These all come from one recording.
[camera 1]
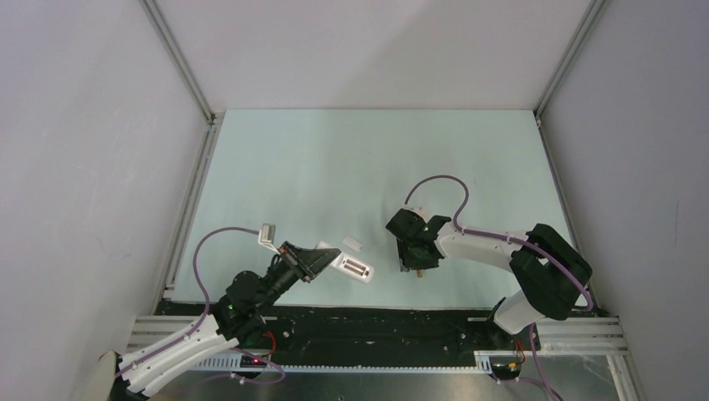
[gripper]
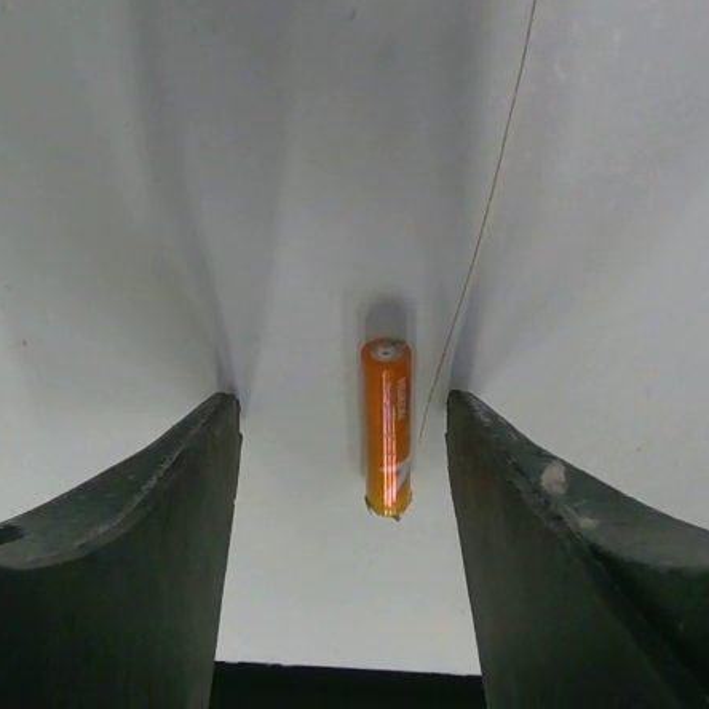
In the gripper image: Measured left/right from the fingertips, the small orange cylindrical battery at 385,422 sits 9 mm to the right.
